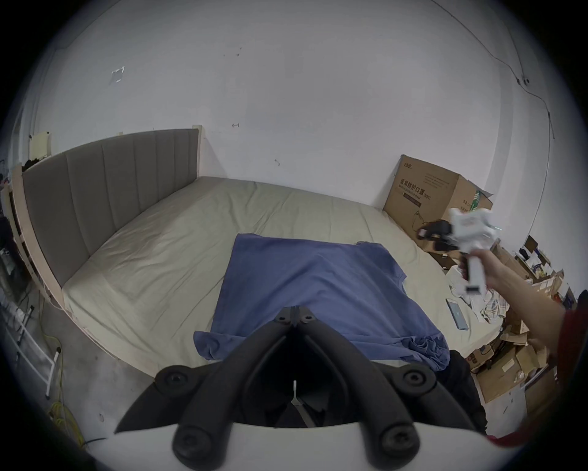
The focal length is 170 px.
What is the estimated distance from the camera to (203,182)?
101.1 cm

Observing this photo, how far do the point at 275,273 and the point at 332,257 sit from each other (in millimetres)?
213

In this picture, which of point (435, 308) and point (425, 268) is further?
point (425, 268)

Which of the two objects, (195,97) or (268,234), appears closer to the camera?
(268,234)

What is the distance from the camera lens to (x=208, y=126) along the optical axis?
0.97 meters

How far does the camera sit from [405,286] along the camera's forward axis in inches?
20.79

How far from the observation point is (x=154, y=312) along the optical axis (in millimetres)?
275

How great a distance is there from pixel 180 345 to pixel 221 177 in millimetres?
1171

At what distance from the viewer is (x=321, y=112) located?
38.13 inches

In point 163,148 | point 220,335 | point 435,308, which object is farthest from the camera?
point 163,148

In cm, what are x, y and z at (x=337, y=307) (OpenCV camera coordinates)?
(10.8, 17.9, 40.5)

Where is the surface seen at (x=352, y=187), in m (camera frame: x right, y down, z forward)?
(0.452, -0.376, 1.254)

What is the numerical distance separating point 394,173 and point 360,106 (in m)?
0.58

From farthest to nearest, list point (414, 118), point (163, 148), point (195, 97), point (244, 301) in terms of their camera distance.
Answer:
point (414, 118)
point (195, 97)
point (163, 148)
point (244, 301)

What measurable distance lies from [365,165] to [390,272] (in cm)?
92.2

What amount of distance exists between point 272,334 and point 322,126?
1.25 m

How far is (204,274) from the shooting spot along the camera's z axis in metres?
0.41

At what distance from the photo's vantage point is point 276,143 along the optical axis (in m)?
1.07

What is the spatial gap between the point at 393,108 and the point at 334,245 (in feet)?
3.83

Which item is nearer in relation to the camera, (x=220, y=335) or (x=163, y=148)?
(x=220, y=335)

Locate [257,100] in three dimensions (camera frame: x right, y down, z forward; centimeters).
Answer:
(-24.1, -89.6, 90.4)

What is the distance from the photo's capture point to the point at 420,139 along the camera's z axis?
1022mm

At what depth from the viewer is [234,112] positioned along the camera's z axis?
0.94 metres
